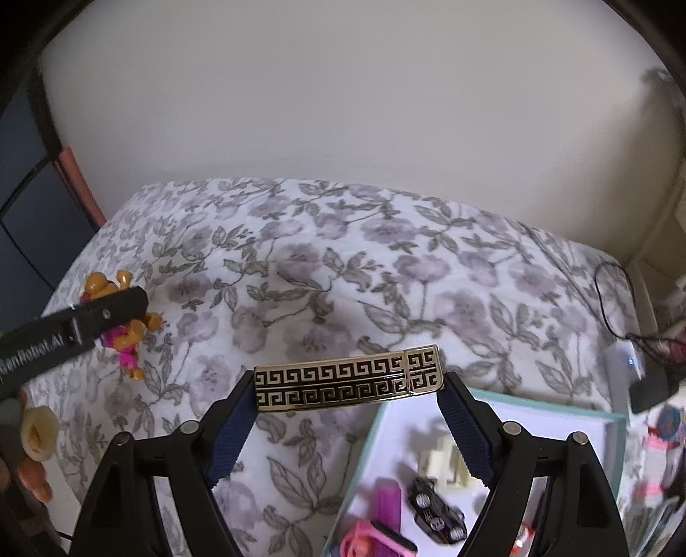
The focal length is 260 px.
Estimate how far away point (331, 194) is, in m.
0.41
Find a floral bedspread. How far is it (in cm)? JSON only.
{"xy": [343, 265], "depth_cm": 32.4}
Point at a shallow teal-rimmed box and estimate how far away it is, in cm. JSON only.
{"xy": [553, 414], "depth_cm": 18.6}
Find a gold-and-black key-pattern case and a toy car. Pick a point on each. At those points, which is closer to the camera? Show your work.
Gold-and-black key-pattern case: pixel (347, 377), depth ≈ 10.2 cm
Toy car: pixel (437, 510), depth ≈ 14.4 cm
Depths: 10.2 < 14.4
Closer to the camera: gold-and-black key-pattern case
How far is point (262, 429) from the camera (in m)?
0.22
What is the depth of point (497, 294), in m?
0.28
